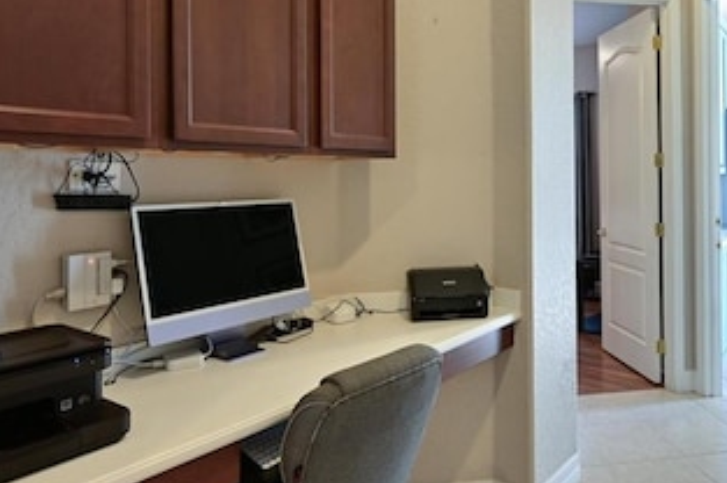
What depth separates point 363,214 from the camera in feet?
8.00

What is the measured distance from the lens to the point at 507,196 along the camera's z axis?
236 centimetres

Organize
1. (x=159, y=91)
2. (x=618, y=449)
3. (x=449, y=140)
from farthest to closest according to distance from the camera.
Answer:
(x=618, y=449), (x=449, y=140), (x=159, y=91)

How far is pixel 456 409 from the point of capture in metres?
2.49

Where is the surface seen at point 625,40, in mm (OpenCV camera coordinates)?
(1696, -1295, 3658)

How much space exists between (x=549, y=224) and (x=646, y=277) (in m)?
1.62

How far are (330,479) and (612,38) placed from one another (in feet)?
11.5

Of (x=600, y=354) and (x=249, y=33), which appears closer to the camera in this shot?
(x=249, y=33)

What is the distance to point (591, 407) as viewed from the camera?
3.47 meters

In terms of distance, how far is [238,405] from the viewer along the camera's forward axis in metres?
1.60

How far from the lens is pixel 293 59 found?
188 cm

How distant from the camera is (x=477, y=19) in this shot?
232 cm

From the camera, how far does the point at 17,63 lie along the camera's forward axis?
4.44 ft

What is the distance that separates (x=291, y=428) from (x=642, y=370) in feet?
10.1

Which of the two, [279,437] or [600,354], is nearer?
[279,437]

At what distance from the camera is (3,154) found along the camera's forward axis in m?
1.64

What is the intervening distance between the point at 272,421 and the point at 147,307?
49cm

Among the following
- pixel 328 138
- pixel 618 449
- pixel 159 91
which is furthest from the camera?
pixel 618 449

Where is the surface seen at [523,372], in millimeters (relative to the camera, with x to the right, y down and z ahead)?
(635, 499, 2383)

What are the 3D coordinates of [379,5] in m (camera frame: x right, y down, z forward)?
(0.07, -0.83, 2.12)

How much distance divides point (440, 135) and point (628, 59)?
202 centimetres

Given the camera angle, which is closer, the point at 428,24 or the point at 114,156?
the point at 114,156

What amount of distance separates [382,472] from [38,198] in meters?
1.09
